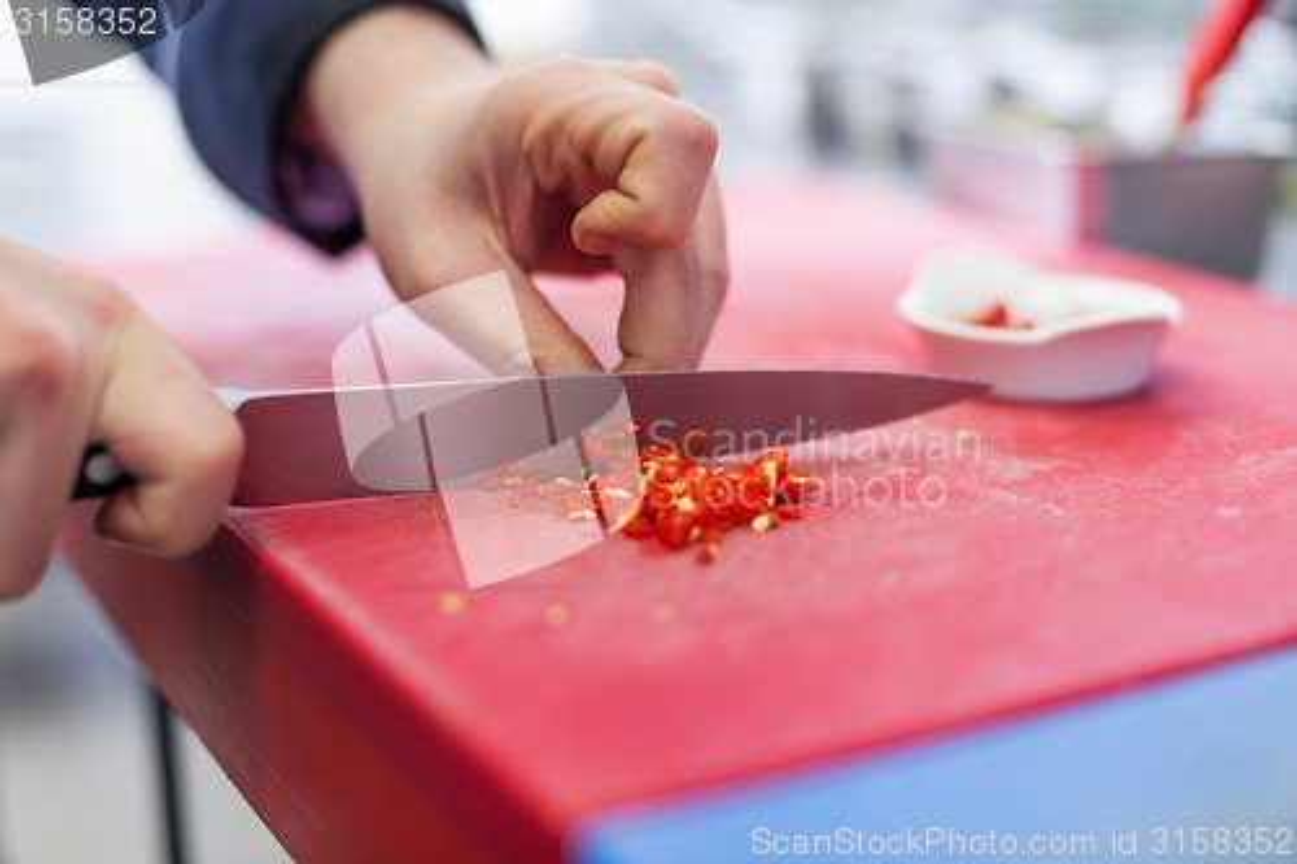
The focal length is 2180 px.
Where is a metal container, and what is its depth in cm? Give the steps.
Location: (1116, 195)
Edges: (924, 167), (1267, 219)
Size in pixels = sqrt((1267 - 924)**2 + (219 - 167)**2) = 347 px
Physical size ~ 15.7 cm
Depth = focal length * physical size / size in pixels = 2180 * 15.7 / 347 = 98.6 cm
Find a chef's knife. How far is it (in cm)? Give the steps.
Location: (533, 426)
Edges: (81, 473), (984, 387)
Size in pixels = sqrt((984 - 81)**2 + (473 - 387)**2) = 907 px
Physical size ~ 25.6 cm
Depth = focal length * physical size / size in pixels = 2180 * 25.6 / 907 = 61.5 cm
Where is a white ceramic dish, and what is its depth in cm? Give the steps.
Location: (1059, 330)
Edges: (898, 304), (1158, 346)
Size in pixels = sqrt((1158 - 898)**2 + (346 - 304)**2) = 263 px
Physical size ~ 8.5 cm
Depth = focal length * physical size / size in pixels = 2180 * 8.5 / 263 = 70.5 cm
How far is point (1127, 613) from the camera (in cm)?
53.7
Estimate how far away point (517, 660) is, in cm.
52.3
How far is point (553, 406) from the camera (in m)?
0.619
